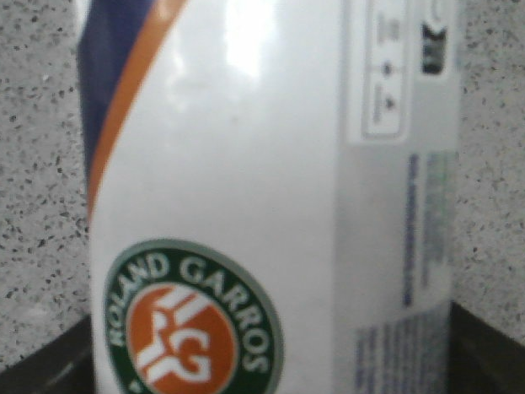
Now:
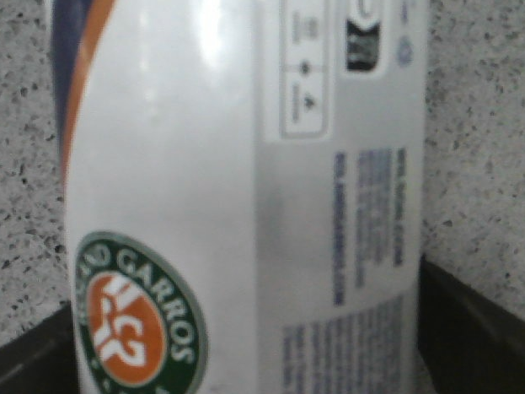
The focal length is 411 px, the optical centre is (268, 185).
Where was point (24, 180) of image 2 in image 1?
[60, 169]
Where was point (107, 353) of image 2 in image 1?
moved
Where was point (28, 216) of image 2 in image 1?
[63, 200]
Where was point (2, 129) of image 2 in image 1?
[42, 125]
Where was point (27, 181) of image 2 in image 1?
[62, 170]
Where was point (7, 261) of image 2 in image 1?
[43, 240]
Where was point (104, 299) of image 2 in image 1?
moved
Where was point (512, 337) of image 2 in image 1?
on the gripper
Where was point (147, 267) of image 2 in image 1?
moved
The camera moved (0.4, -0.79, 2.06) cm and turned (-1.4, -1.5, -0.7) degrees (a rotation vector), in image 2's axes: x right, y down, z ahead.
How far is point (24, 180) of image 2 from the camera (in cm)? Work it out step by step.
Match in image 1: (60, 169)
Lens distortion: small
With the camera's turn undone = (60, 169) rotated by (1.4, 1.5, 0.7) degrees = (73, 157)
Shift in x = 73 - 24 = 49 px
Pixels from centre = 73 - 268 = -195 px
Depth = (focal length * move right - pixels from centre * move ahead) / shift = (411 * 0.4 - (-195) * 2.06) / 49 = (164.4 - (-401.7)) / 49 = 566.1 / 49 = 11.6 cm
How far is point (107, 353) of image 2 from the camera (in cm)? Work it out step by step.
Match in image 1: it moved, so can't triangulate
Depth ≈ 7.2 cm
